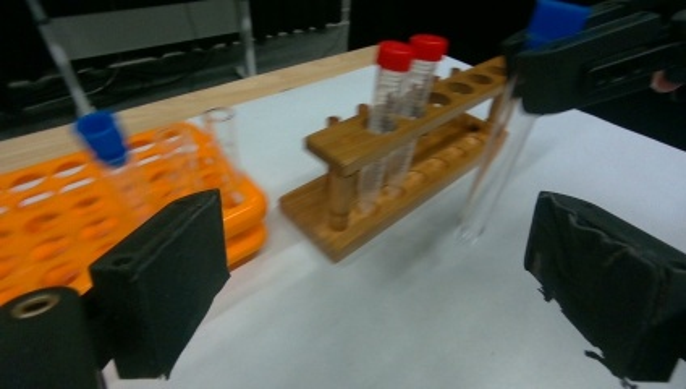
* **closer one (point (283, 354), point (25, 151)):** point (283, 354)
* **camera distance point (458, 127) minus point (211, 370):** 17.7 cm
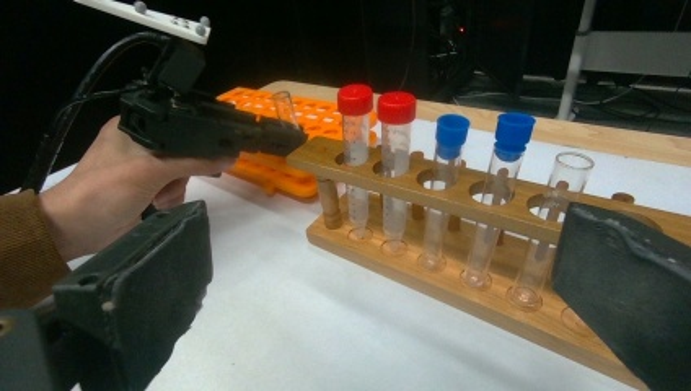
* **closer one (point (374, 220), point (616, 121)):** point (374, 220)
* **camera distance point (266, 57) minus point (282, 230):** 123.5 cm
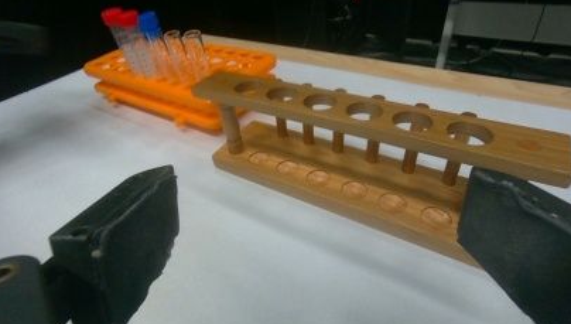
* **closer one (point (385, 176), point (154, 60)):** point (385, 176)
* **camera distance point (175, 118) minus point (475, 205):** 26.3 cm
